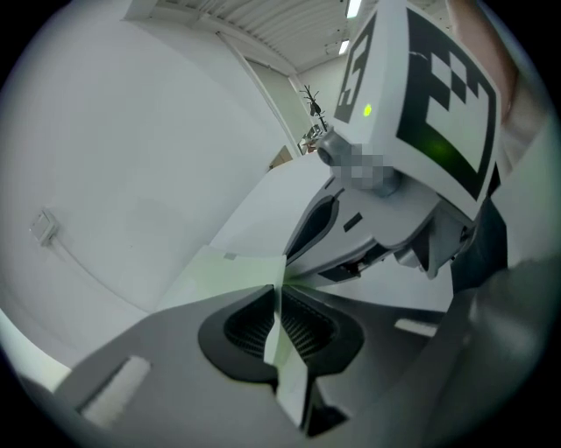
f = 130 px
measured depth of the spot at <300, 263>: 11.0cm
the spot at <173, 143> depth (from camera): 44.5cm
farther of the spot at <341, 150> and the spot at <175, 191>: The spot at <175, 191>
farther from viewpoint the spot at <309, 132> vs the spot at <363, 227>: The spot at <309, 132>
the spot at <377, 279> distance from viewpoint: 17.3cm
distance from the spot at <377, 279> to the spot at <173, 143>: 80.3cm
distance between the spot at <309, 132> and the spot at <175, 191>: 385.1cm
the spot at <363, 227>–the spot at <300, 263> distance: 6.0cm
